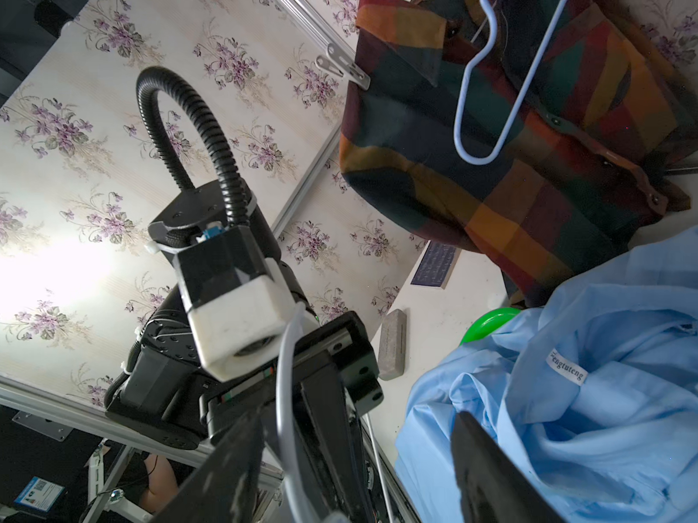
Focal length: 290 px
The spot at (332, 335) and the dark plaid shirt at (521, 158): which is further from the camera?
The more distant is the dark plaid shirt at (521, 158).
